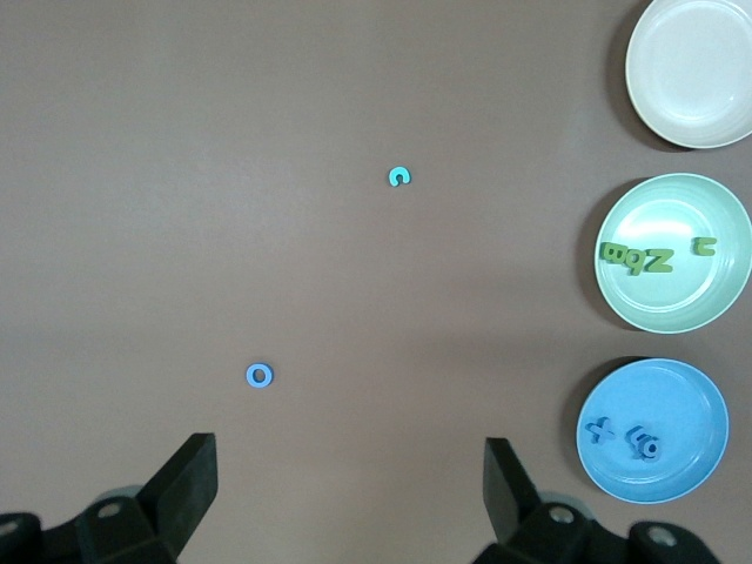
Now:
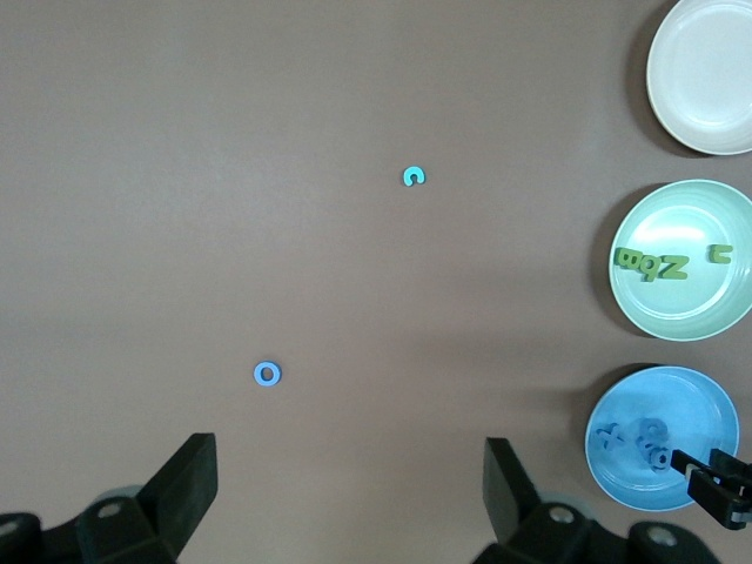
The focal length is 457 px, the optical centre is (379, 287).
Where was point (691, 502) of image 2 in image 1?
[683, 493]
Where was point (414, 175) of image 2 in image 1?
[399, 175]
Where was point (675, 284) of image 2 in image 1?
[660, 277]
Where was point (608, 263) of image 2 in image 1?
[593, 258]
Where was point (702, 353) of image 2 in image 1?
[689, 344]
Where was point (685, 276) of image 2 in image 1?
[670, 269]
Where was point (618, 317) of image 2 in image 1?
[606, 312]
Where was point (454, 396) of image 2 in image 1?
[445, 393]
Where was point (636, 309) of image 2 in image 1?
[623, 303]
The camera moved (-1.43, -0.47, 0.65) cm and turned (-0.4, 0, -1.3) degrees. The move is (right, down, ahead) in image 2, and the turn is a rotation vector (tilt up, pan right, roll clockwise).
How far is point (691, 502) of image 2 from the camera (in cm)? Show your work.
Match in image 1: (683, 493)
Lens distortion: small
With the camera's turn undone = (683, 493) rotated by (0.4, 0, 1.3) degrees = (677, 496)
Parallax in x = 677 - 691 = -14 px
Pixels from centre = 677 - 379 = 298 px
Depth = (focal length * move right - pixels from centre * move ahead) / parallax = (457 * (-1.43) - 298 * 0.65) / (-14) = (-653.51 - 193.7) / (-14) = -847.21 / (-14) = 60.5 cm
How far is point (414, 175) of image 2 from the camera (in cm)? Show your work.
Match in image 1: (399, 175)
Lens distortion: small
With the camera's turn undone = (399, 175) rotated by (0.4, 0, 1.3) degrees = (402, 172)
Parallax in x = 402 - 414 = -12 px
Pixels from centre = 402 - 379 = 23 px
Depth = (focal length * move right - pixels from centre * move ahead) / parallax = (457 * (-1.43) - 23 * 0.65) / (-12) = (-653.51 - 14.95) / (-12) = -668.46 / (-12) = 55.7 cm
